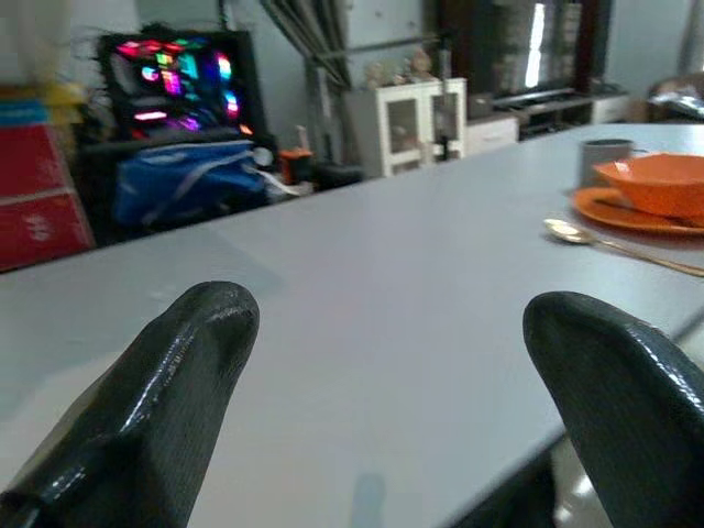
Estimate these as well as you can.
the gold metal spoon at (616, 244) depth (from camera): 48.9 cm
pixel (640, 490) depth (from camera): 6.7 cm
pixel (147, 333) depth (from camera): 7.2 cm
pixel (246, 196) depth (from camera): 92.4 cm
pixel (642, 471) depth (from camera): 6.7 cm
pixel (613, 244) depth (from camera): 49.0 cm
